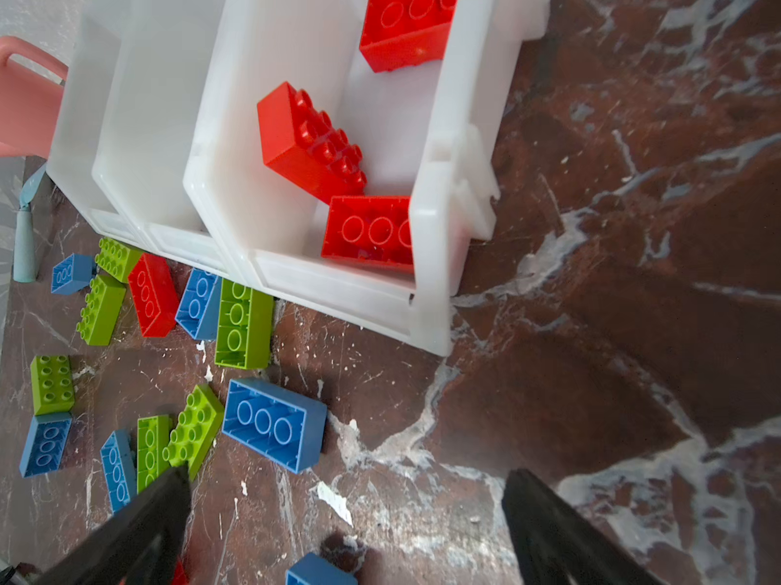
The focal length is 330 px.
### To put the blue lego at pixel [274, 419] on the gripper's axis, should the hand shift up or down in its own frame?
Down.

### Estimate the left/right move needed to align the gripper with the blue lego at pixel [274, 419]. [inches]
1.4in to the left.

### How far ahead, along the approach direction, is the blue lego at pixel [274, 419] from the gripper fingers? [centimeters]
7.8cm.

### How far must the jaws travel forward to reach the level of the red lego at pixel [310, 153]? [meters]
0.097m.

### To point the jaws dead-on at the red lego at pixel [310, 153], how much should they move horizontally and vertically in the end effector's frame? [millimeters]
12mm to the left, 74mm up.

